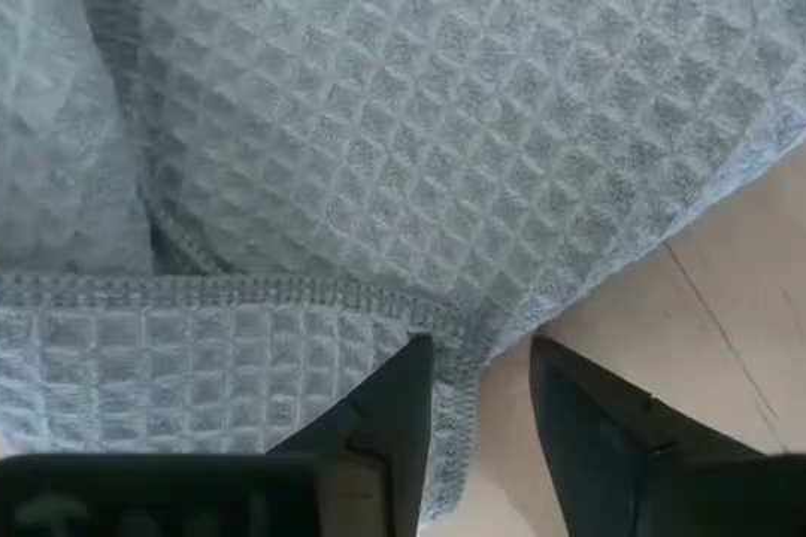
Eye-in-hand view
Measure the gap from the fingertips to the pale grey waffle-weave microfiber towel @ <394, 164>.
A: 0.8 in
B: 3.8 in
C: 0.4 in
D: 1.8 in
D

